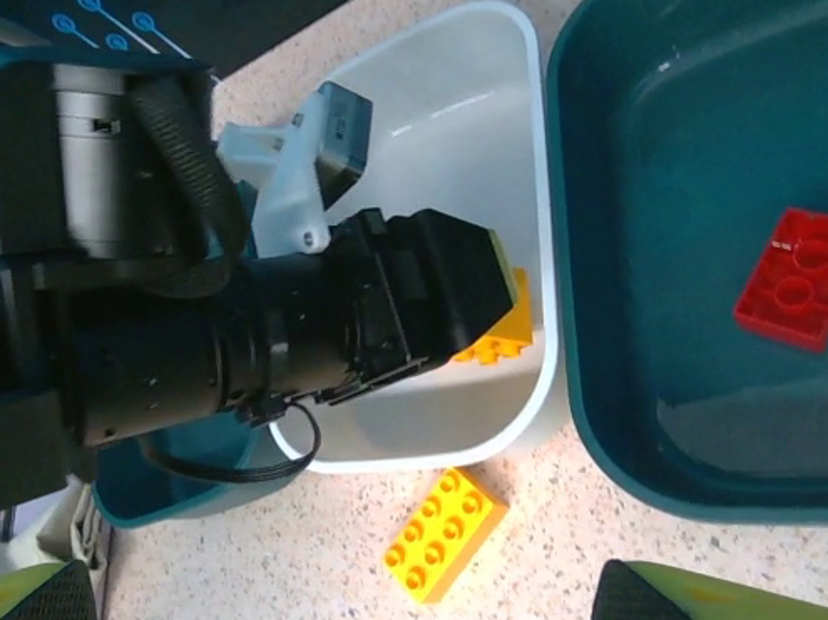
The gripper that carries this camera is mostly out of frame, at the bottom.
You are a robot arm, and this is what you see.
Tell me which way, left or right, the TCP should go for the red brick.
Right, judging by the image.
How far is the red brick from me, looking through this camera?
Its depth is about 25.4 cm.
